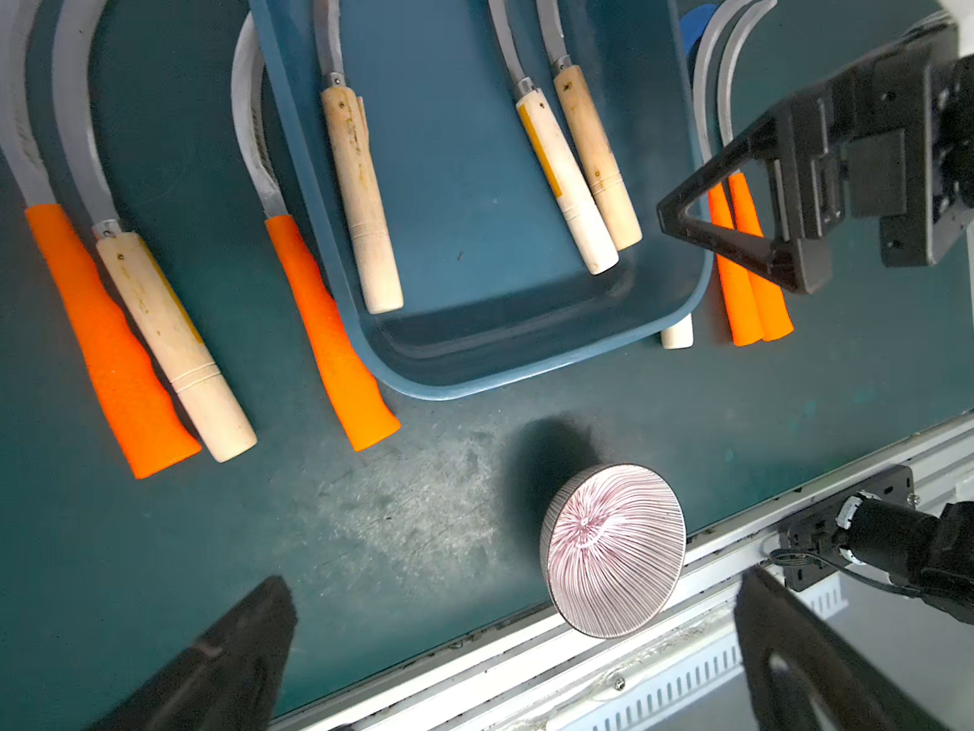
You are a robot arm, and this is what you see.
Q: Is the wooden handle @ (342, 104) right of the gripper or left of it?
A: left
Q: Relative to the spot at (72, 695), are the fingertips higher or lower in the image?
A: higher
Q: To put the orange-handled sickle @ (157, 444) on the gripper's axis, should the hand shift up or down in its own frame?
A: down
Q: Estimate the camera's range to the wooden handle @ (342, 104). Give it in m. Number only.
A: 0.254
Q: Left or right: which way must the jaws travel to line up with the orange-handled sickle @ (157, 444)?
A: left
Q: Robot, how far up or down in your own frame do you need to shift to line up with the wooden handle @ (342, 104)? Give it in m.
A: up 0.107
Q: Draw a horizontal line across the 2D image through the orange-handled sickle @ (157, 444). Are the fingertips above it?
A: no
